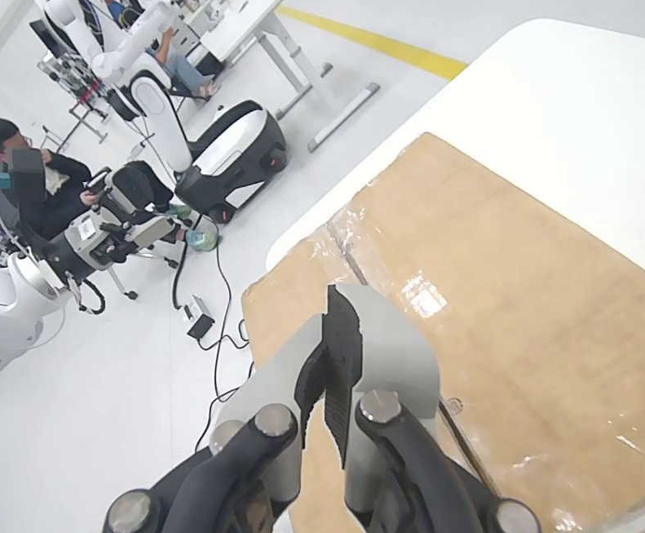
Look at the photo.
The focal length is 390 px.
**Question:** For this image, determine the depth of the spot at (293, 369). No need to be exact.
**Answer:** 10 centimeters

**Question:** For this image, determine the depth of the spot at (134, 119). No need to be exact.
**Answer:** 214 centimeters

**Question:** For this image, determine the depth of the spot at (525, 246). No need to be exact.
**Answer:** 23 centimeters

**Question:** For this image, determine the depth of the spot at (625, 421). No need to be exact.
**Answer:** 15 centimeters

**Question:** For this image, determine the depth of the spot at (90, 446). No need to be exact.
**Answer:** 194 centimeters

